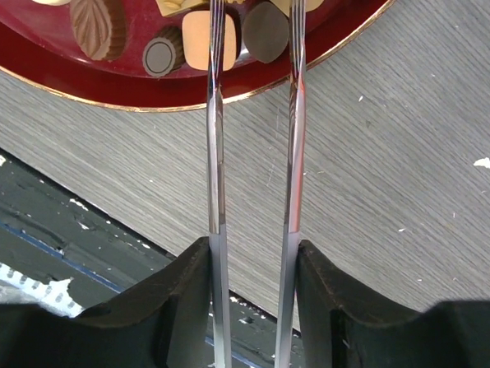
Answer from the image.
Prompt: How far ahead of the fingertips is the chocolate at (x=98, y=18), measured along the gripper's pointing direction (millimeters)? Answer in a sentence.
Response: The axial distance from the jaws to the chocolate at (x=98, y=18) is 94 mm.

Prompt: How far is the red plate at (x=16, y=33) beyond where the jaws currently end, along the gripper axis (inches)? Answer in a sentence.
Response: The remaining forward travel before the fingers are even with the red plate at (x=16, y=33) is 4.3 in.

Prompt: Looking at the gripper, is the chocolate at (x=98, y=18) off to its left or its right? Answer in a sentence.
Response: Horizontally, the chocolate at (x=98, y=18) is offset from the gripper to the left.

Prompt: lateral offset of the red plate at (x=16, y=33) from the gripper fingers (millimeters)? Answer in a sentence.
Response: The side-to-side move that centers the gripper on the red plate at (x=16, y=33) is 127 mm left.

